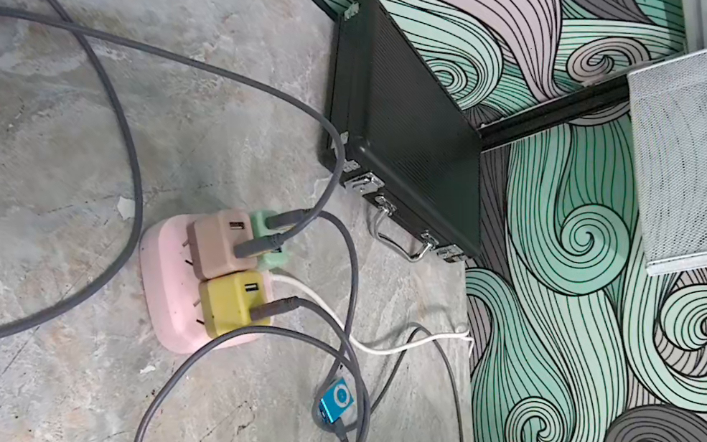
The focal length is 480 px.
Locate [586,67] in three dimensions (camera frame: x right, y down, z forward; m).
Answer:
(0.369, -0.221, 0.769)

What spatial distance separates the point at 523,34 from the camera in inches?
28.35

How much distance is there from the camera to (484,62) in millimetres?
774

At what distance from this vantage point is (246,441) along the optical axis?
401 mm

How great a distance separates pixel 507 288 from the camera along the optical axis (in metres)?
0.811

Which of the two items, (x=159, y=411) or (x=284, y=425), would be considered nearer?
(x=159, y=411)

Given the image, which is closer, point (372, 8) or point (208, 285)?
point (208, 285)

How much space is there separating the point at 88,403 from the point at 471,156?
0.590 meters

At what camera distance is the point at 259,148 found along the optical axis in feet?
1.644

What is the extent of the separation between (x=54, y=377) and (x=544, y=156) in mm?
766

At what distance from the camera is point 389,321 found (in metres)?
0.601

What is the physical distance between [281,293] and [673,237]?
0.509m

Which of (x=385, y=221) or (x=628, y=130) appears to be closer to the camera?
(x=385, y=221)

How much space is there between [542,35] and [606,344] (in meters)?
0.438

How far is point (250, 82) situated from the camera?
43.4 centimetres

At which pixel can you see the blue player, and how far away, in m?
[336,402], 0.478 m

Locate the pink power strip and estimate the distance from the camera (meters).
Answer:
(165, 285), 0.354 meters

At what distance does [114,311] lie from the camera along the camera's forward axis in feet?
1.154

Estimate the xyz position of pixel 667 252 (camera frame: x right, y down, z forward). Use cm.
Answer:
(41.5, 3.9, 60.0)
